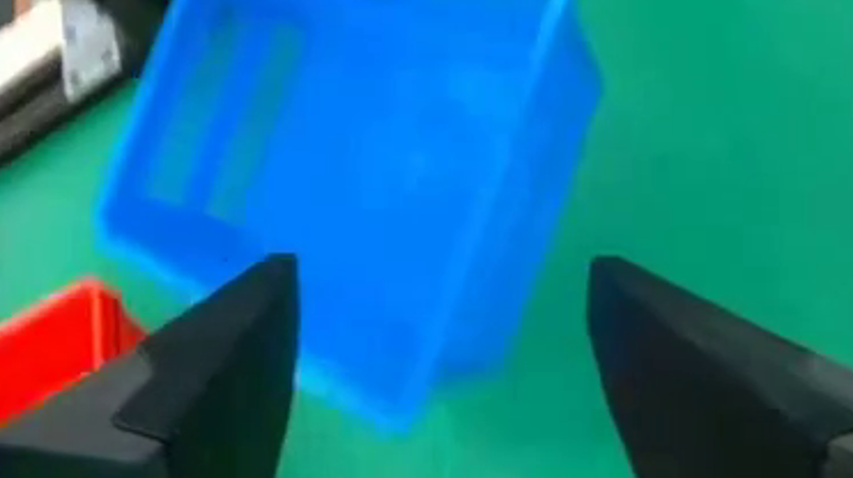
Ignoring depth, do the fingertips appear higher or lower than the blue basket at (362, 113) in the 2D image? In the 2D image, the fingertips appear lower than the blue basket at (362, 113).
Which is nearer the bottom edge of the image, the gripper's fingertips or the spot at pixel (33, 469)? The spot at pixel (33, 469) is nearer the bottom of the image than the gripper's fingertips.
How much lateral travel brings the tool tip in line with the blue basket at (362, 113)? Probably 0.7 in to the left.
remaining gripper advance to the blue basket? I'd say 5.7 in.
